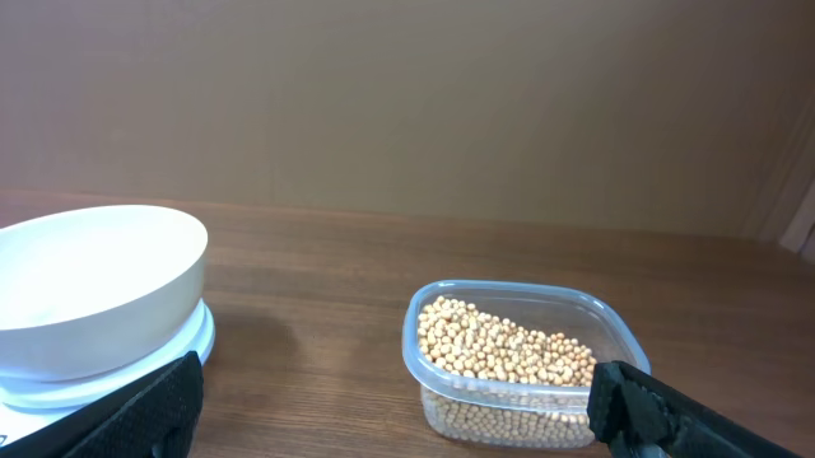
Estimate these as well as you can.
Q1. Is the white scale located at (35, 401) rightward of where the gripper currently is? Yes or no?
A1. no

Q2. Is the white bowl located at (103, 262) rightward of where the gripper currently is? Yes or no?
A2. no

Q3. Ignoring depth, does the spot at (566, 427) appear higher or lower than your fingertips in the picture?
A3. lower

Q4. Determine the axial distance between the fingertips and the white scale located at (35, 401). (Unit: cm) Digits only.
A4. 11.6

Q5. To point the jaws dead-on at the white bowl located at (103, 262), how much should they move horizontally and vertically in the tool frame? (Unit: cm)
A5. left: 26.6, then down: 10.6

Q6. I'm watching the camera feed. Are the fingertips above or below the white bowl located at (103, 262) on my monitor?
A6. below

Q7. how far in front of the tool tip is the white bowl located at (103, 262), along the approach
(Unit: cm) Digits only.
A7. 24.2

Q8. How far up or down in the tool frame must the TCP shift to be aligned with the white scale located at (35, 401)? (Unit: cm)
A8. down: 13.6

